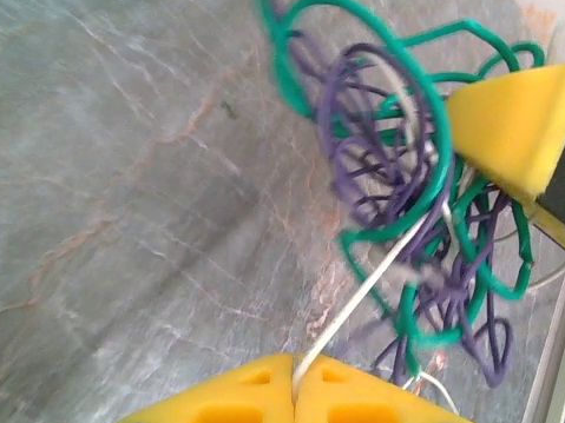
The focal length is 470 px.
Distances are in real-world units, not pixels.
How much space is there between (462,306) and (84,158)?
0.116 meters

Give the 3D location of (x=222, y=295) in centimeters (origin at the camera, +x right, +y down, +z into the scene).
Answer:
(-2.1, 2.9, 16.0)

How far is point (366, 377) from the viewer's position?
0.080 meters

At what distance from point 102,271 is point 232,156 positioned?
0.065 m

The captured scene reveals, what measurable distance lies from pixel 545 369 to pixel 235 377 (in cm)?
27.9

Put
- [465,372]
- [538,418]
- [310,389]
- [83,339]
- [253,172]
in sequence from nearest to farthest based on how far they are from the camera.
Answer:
[310,389], [83,339], [253,172], [465,372], [538,418]

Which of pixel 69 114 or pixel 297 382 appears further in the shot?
pixel 69 114

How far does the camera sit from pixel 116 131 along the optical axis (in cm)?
15.0

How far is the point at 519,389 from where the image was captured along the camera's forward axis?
0.864ft

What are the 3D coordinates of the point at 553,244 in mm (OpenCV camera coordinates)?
(199, 24, 337)

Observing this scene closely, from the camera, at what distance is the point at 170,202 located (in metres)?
0.156

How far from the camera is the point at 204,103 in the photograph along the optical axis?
0.173 m

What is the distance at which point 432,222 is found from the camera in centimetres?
11.1

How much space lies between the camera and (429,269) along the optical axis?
114 mm

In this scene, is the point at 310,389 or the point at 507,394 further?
the point at 507,394

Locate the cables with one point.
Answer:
(405, 193)

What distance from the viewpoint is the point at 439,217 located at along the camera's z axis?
11.5 centimetres

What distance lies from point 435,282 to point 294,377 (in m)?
0.050
